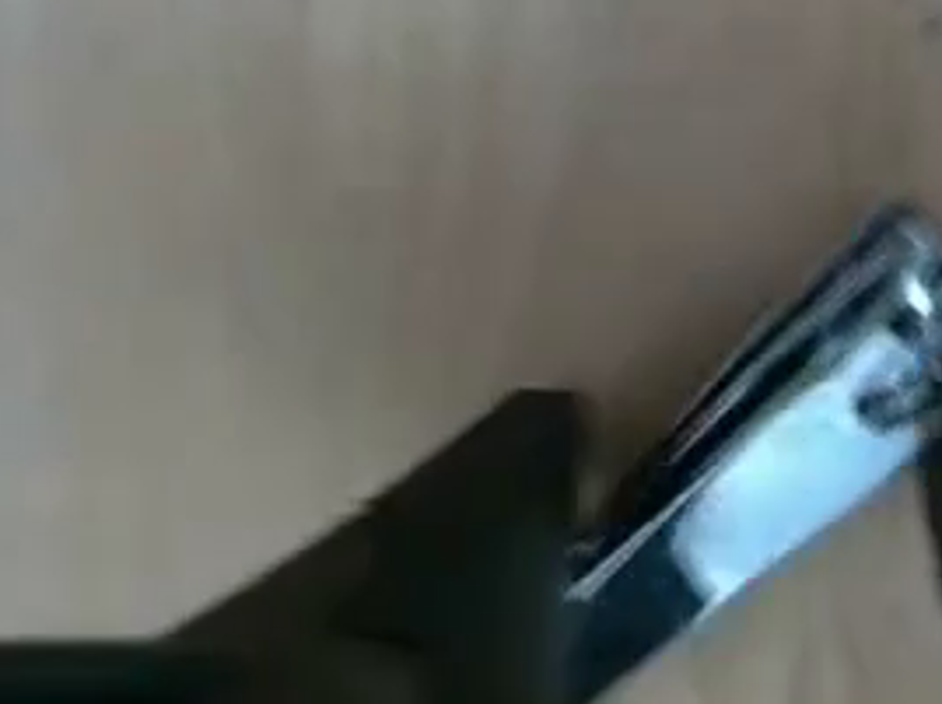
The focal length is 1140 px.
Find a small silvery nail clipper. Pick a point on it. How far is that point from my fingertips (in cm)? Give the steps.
Where the fingertips would meet: pixel (748, 408), depth: about 11.0 cm
Small silvery nail clipper: pixel (828, 394), depth: about 9.2 cm
Forward = object depth - fingertip depth = 9.2 - 11.0 = -1.8 cm
Right of the fingertips: about 0.5 cm
Down from the fingertips: about -0.4 cm
Total distance = sqrt(forward^2 + right^2 + down^2) = sqrt((-1.8)^2 + 0.5^2 + (-0.4)^2) = 1.9 cm
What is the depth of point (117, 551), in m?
0.105
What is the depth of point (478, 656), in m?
0.068
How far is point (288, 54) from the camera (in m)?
0.089
